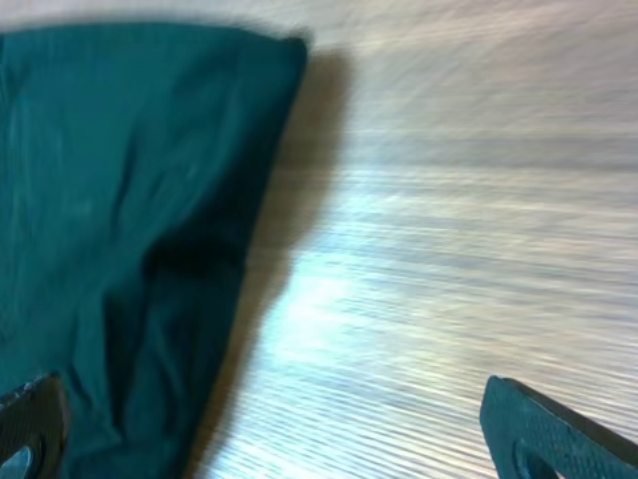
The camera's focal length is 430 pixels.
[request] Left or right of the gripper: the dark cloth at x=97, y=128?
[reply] Left.
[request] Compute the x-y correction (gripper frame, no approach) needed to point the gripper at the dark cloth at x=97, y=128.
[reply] Left: 93 millimetres and up: 32 millimetres.
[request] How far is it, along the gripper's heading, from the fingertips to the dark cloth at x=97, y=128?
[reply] 143 millimetres.
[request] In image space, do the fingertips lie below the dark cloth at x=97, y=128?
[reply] Yes.
